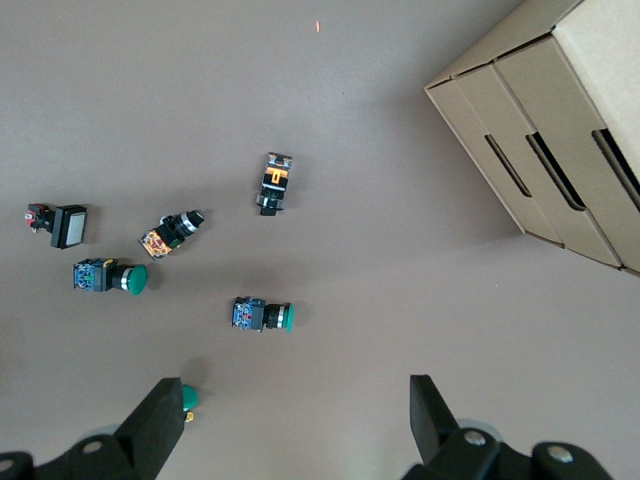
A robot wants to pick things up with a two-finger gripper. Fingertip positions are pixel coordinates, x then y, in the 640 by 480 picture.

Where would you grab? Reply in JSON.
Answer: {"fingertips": [[23, 209], [90, 231]]}

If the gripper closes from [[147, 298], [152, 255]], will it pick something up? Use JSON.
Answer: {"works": false, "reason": "slips"}

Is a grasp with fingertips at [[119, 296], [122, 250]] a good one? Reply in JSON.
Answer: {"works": true}

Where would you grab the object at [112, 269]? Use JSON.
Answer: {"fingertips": [[113, 294], [114, 250]]}

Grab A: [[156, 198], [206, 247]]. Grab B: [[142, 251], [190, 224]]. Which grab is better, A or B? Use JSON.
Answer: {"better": "A", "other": "finger_hits_object"}

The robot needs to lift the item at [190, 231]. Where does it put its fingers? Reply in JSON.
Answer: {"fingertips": [[159, 210], [190, 247]]}

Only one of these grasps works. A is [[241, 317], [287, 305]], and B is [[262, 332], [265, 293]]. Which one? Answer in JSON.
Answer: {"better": "B", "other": "too_narrow"}

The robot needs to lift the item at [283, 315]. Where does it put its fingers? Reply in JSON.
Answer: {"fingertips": [[262, 289], [266, 333]]}

